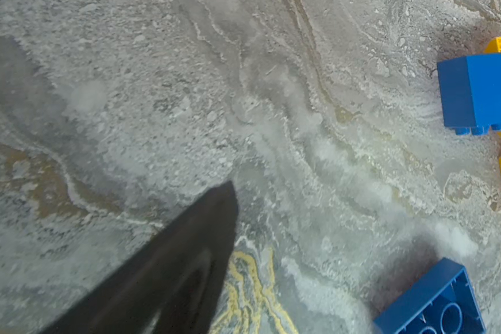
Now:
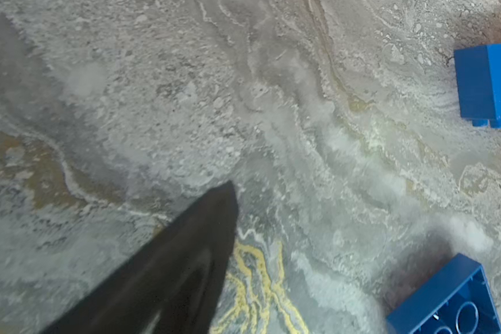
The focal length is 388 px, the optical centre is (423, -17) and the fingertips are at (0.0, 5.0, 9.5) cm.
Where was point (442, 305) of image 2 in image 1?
[426, 306]
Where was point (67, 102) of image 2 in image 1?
[70, 118]
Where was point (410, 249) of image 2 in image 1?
[396, 255]
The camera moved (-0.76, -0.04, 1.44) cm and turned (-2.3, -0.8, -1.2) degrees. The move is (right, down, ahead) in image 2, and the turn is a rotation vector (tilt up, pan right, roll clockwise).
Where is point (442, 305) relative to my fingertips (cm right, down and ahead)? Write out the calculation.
Same point in image 1: (426, 306)
Lens distortion: small
Without the rotation = (426, 306) rotated by (2.3, 0.8, 1.2) degrees = (425, 281)
Parallax in y = 281 - 305 = -24 px
Pixels from centre = 281 - (-17) = 298 px
Depth = (focal length × move down - pixels from centre × move ahead) / parallax = (388 × (-0.04) - 298 × 1.44) / (-24) = (-15.52 - 429.12) / (-24) = -444.64 / (-24) = 18.5 cm
Right of the camera ≈ 0.9 cm
Down from the camera ≈ 14.5 cm
From the fingertips = (right, down, depth) - fingertips = (0.9, 14.5, 18.5) - (0.0, 5.0, 9.5) = (0.9, 9.5, 9.0) cm
Between the fingers? no
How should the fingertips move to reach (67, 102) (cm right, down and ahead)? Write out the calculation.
Same point in image 1: (70, 118)
Lens distortion: small, but non-square pixels can throw off triangulation
Depth by eye ≈ 14.3 cm
Right of the camera ≈ -13.2 cm
Down from the camera ≈ 4.1 cm
From the fingertips = (right, down, depth) - fingertips = (-13.2, 4.1, 14.3) - (0.0, 5.0, 9.5) = (-13.2, -0.9, 4.8) cm
Between the fingers? no
